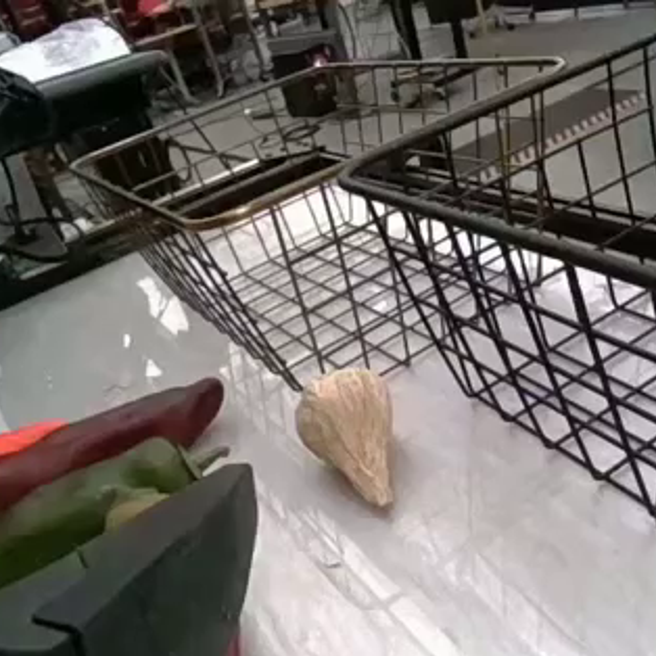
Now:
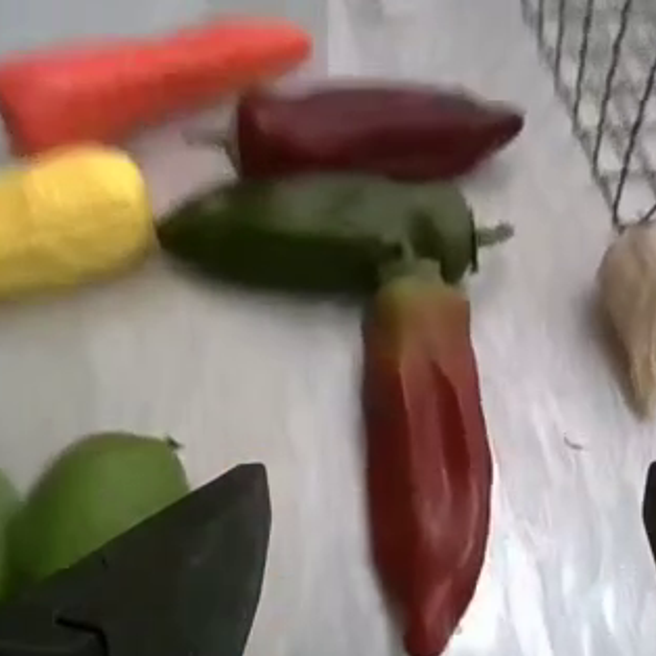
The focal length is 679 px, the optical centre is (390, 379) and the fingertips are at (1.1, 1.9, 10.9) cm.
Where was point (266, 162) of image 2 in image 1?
[15, 502]
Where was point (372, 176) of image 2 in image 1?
[94, 463]
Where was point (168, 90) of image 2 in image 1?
out of view
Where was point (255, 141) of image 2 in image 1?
[0, 491]
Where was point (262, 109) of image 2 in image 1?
out of view
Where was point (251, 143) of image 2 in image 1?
out of view
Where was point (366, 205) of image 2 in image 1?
[88, 482]
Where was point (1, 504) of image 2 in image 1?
out of view
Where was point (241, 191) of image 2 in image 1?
out of view
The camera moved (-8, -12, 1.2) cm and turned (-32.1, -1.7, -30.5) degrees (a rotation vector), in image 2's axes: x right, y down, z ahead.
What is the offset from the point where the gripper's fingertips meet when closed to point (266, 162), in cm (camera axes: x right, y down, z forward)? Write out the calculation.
Match in image 1: (15, 502)
Lens distortion: small
Without the rotation = (15, 502) rotated by (32.1, 1.7, 30.5) degrees = (85, -114)
Disparity in y = -114 − 162 = -276 px
Pixels from centre = -114 − 379 = -493 px
Depth = (focal length × move down − pixels from centre × move ahead) / disparity = (679 × (-12) − (-493) × 1.2) / (-276) = (-8148 − (-591.6)) / (-276) = -7556.4 / (-276) = 27.4 cm
Right of the camera = (x − centre x) × depth / focal length = (266 − 390) × 27.4 / 679 = -5.0 cm
Down from the camera = (y − centre y) × depth / focal length = (162 − 379) × 27.4 / 679 = -8.8 cm
From the fingertips = (right, down, depth) − fingertips = (-5.0, -8.8, 27.4) − (1.1, 1.9, 10.9) = (-6.1, -10.7, 16.5) cm
Would the fingertips close on that exact spot? no
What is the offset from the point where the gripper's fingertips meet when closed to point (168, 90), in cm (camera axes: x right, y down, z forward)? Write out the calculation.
Match in image 1: out of view, so can't triangulate
Depth ≈ 29.8 cm
Right of the camera = (x − centre x) × depth / focal length = (168 − 390) × 29.8 / 679 = -9.7 cm
Down from the camera = (y − centre y) × depth / focal length = (90 − 379) × 29.8 / 679 = -12.7 cm
From the fingertips = (right, down, depth) − fingertips = (-9.7, -12.7, 29.8) − (1.1, 1.9, 10.9) = (-10.8, -14.6, 18.9) cm
Would the fingertips close on that exact spot? no
